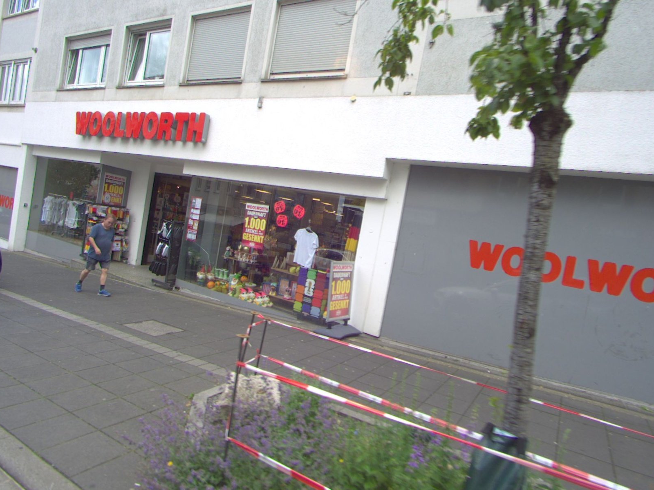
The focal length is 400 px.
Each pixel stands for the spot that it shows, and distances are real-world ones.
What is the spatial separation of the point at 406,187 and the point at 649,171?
119 inches

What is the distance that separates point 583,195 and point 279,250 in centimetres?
800

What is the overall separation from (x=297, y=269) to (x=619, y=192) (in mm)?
5381

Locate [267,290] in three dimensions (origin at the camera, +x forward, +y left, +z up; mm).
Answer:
(8445, 1251, -934)

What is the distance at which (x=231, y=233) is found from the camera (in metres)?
10.6

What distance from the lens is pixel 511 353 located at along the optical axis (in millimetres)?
5545

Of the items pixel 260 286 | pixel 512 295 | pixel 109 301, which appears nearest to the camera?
pixel 512 295

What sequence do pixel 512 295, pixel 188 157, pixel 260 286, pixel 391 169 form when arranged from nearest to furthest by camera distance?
pixel 512 295 < pixel 391 169 < pixel 188 157 < pixel 260 286

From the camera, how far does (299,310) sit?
292 inches

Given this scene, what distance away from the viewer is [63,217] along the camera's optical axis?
12.8m

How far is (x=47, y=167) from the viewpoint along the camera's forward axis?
1320 centimetres

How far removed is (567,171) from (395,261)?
447 centimetres

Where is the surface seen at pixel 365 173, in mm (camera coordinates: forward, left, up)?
(6505, -618, 1106)

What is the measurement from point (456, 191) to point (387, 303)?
2.00m

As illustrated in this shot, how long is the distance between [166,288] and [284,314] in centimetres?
327

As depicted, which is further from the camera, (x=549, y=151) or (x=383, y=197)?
(x=383, y=197)

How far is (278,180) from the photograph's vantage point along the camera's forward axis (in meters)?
7.67

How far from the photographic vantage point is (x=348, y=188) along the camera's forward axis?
22.6 feet

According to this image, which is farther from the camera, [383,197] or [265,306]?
[265,306]

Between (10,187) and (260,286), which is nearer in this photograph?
(260,286)

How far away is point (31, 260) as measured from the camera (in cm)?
1142

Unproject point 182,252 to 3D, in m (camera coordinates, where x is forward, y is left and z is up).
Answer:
(9.19, 3.30, -0.18)

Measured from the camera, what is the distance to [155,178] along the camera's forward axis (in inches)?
451
